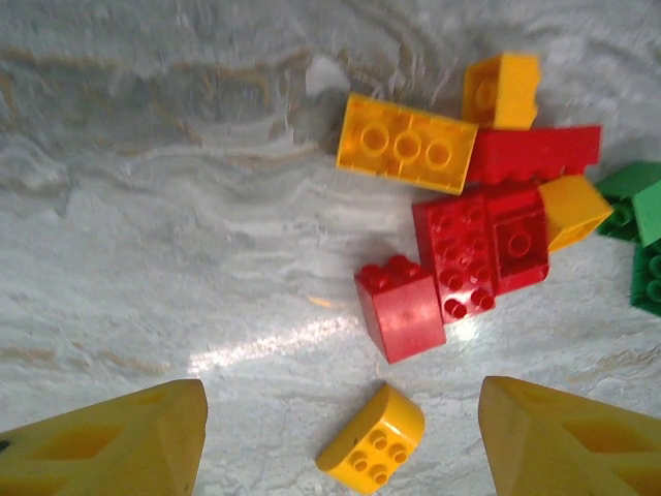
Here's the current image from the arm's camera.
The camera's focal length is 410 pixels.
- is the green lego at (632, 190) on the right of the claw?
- yes
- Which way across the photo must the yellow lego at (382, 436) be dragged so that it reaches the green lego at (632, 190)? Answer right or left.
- right
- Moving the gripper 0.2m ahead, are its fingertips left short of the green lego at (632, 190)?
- no
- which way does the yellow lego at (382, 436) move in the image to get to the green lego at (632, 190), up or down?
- up
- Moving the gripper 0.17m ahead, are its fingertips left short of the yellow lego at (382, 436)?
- no
